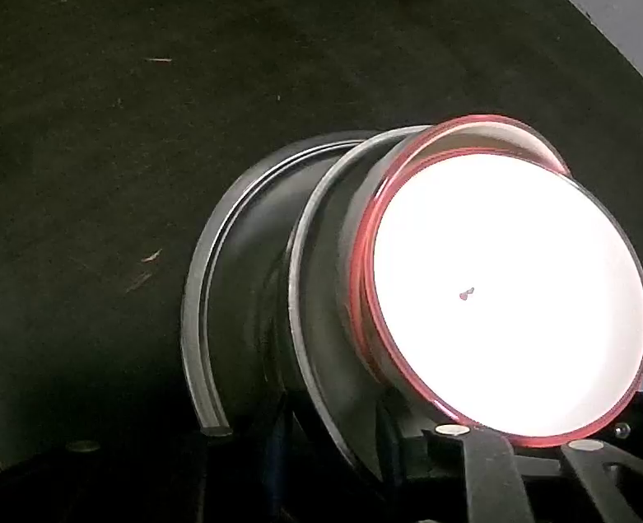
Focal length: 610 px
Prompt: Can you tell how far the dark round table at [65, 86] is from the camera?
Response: 9.1 inches

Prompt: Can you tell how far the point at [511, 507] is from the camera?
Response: 3.0 inches

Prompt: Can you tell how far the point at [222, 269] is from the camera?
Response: 7.5 inches

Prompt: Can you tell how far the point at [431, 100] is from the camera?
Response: 12.1 inches

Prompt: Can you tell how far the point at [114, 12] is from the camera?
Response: 10.1 inches

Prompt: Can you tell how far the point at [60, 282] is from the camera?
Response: 7.7 inches

